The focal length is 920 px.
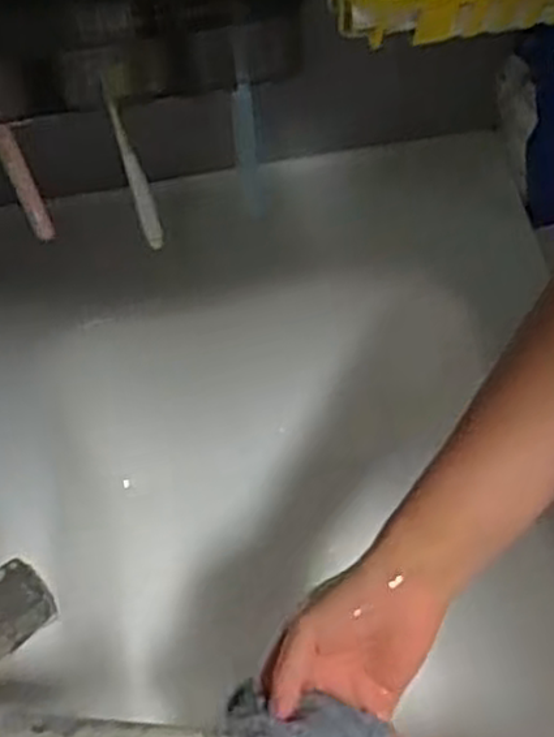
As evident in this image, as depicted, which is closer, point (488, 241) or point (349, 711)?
point (349, 711)

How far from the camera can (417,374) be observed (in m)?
0.717

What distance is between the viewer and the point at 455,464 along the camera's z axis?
49.2 cm

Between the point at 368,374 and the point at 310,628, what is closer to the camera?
the point at 310,628

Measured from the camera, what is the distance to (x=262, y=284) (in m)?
0.703

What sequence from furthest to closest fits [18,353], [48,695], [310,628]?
1. [18,353]
2. [48,695]
3. [310,628]

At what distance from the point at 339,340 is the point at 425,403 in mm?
83

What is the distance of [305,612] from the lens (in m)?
0.501

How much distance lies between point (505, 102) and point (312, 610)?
0.414m

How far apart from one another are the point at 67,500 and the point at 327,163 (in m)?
0.332

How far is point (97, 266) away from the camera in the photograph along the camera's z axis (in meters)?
0.695

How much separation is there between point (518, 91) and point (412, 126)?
0.321 ft

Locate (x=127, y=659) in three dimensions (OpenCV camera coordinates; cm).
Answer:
(-11.1, 21.4, 68.4)

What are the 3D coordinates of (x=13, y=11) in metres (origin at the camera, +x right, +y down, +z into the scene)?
(-0.121, -0.164, 0.417)

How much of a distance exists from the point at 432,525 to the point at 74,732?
20.7cm

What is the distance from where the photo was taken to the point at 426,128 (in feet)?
2.458

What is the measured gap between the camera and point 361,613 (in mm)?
493

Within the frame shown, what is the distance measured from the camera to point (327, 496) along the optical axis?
722 mm

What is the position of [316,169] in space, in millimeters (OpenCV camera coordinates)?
(31, -158, 729)

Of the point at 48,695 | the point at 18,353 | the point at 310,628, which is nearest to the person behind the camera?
the point at 310,628

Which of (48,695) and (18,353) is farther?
(18,353)

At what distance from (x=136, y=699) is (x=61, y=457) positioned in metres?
0.184

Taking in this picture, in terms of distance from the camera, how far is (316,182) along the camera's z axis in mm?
725
